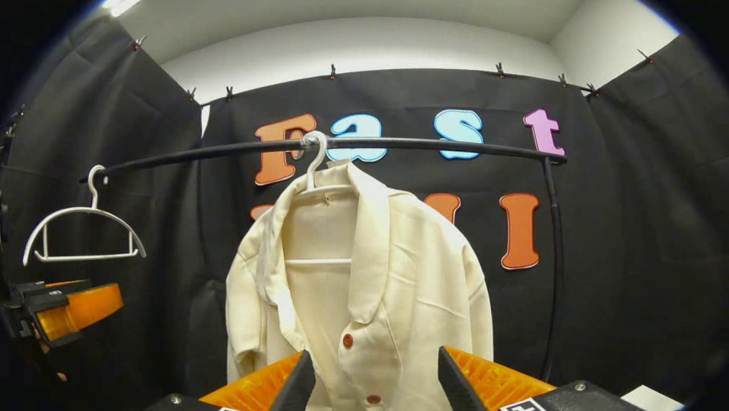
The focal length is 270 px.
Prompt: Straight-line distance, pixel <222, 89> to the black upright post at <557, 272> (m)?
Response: 1.816 meters

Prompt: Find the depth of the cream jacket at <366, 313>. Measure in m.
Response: 0.245 meters

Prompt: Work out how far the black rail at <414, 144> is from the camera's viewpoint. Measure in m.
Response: 0.409 meters

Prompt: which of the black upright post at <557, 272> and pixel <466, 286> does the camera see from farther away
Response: the black upright post at <557, 272>

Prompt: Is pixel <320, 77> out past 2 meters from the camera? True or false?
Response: false

